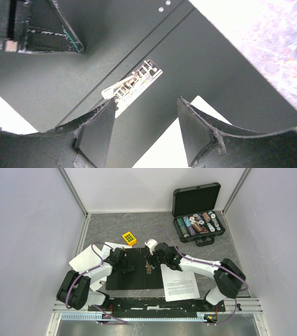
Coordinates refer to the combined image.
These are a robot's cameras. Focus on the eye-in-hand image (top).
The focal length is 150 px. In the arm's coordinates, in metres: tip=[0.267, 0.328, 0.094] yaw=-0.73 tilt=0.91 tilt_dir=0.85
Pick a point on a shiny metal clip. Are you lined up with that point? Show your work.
Shiny metal clip: at (133, 84)
Going straight down, the gripper lands at: (147, 97)
Error right in the picture ≈ -0.021 m
Error up in the picture ≈ 0.020 m
Picture right, in the arm's axes = (cos(yaw), sin(yaw)) = (cos(-0.73), sin(-0.73)) = (0.745, -0.667)
Picture up, in the arm's axes = (-sin(yaw), cos(yaw)) = (0.667, 0.745)
Move = error right × picture right + error up × picture up = -0.021 × (0.745, -0.667) + 0.020 × (0.667, 0.745) = (-0.002, 0.029) m
Target = tip + move = (0.267, 0.328) + (-0.002, 0.029) = (0.265, 0.357) m
Distance to move = √((-0.002)² + 0.029²) = 0.029 m
Lined up (within 0.02 m)? 0.029 ≥ 0.02, so no
